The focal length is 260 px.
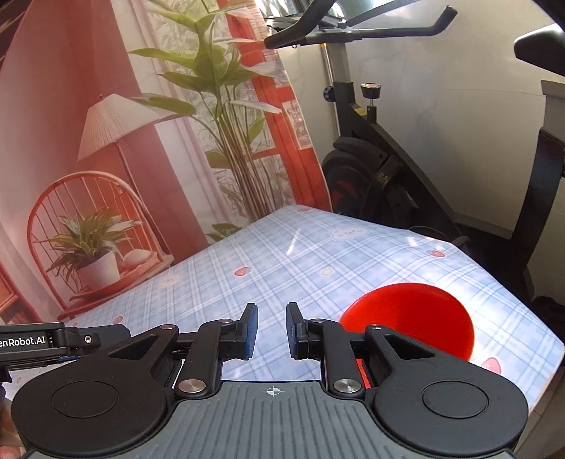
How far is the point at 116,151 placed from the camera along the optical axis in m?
0.554

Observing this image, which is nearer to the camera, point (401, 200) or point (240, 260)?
point (240, 260)

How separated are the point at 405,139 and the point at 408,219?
0.380 m

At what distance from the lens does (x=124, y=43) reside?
0.446 metres

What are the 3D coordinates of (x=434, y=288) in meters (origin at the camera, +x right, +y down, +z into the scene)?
(0.144, 0.037, 0.199)

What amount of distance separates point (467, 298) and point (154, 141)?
701 millimetres

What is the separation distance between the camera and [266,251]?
0.462 m

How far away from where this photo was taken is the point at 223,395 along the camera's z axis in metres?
0.054

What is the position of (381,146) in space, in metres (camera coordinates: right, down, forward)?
(0.291, -0.263, 0.619)

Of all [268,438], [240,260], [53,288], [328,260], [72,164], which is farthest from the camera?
[53,288]

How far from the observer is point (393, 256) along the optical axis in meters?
0.333

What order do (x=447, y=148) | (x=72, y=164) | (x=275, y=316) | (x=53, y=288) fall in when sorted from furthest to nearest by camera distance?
(x=447, y=148)
(x=53, y=288)
(x=72, y=164)
(x=275, y=316)

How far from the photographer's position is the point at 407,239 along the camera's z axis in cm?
37.4

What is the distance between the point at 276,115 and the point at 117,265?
2.005 ft

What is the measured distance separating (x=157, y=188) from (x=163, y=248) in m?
0.170

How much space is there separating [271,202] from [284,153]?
0.147 meters

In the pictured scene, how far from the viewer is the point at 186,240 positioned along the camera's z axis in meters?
0.719

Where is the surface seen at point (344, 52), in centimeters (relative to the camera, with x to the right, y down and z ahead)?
(19.6, -52.0, 54.7)

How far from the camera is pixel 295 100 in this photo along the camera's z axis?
0.659 metres

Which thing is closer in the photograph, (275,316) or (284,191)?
(275,316)

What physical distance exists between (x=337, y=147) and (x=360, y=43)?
47.3 cm

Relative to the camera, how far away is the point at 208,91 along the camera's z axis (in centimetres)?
58.3

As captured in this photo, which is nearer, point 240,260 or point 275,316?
point 275,316
